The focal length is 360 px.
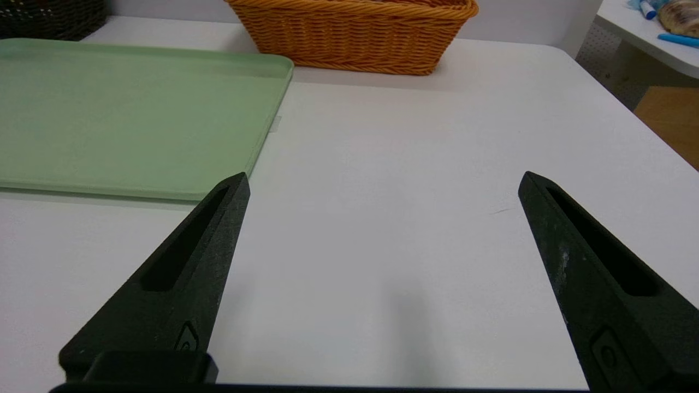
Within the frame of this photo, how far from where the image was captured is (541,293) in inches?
8.57

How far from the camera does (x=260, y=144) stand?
1.024 ft

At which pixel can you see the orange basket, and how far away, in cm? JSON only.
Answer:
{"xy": [355, 33], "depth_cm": 40.4}

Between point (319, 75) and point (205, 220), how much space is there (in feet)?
1.237

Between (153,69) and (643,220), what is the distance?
1.697 ft

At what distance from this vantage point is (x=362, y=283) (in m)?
0.217

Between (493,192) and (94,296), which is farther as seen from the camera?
(493,192)

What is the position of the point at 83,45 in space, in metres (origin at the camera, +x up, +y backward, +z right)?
(0.195, -0.446, -0.341)

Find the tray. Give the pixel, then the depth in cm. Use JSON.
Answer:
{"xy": [125, 115], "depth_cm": 34.4}

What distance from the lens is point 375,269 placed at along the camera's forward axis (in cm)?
22.5

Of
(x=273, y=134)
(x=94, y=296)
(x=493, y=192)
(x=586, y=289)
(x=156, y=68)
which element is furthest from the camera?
(x=156, y=68)

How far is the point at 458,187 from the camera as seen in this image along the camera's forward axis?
0.291m

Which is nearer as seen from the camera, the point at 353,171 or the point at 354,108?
the point at 353,171

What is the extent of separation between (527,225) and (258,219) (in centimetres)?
19.8

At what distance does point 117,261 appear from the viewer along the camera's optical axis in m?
0.220

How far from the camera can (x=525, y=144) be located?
345 millimetres

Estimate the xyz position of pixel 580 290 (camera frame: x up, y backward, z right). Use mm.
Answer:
(-22, -83, 54)

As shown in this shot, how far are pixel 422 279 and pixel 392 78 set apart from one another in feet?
0.982

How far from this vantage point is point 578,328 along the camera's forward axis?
0.083 meters
